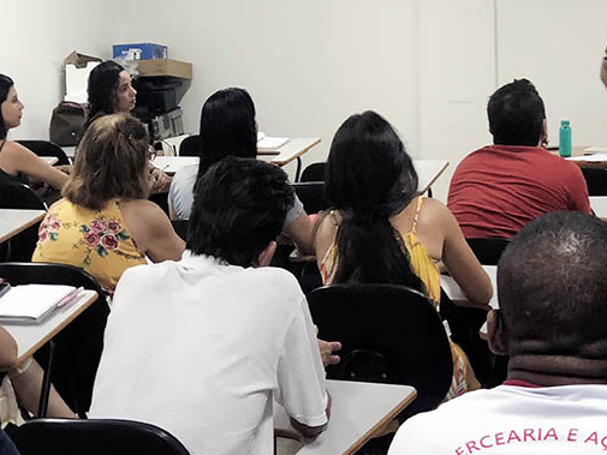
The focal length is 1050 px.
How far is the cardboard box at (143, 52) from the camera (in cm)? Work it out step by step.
Opposite edges: (112, 51), (168, 51)
True size ≈ 41.9 cm
Apparent size = 168 - 112 = 56 px
Depth = focal length * true size / apparent size = 1050 * 41.9 / 56 = 785.6 cm
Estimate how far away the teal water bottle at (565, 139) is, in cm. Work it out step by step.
Opposite edges: (565, 120), (565, 157)
True size ≈ 21.0 cm
Apparent size = 157 - 120 = 37 px
Depth = focal length * true size / apparent size = 1050 * 21.0 / 37 = 595.9 cm
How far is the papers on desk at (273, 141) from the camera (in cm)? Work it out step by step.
Opposite edges: (257, 139), (289, 140)
True size ≈ 18.9 cm
Apparent size = sqrt((289 - 257)^2 + (140 - 139)^2) = 32 px
Depth = focal length * true size / apparent size = 1050 * 18.9 / 32 = 620.2 cm
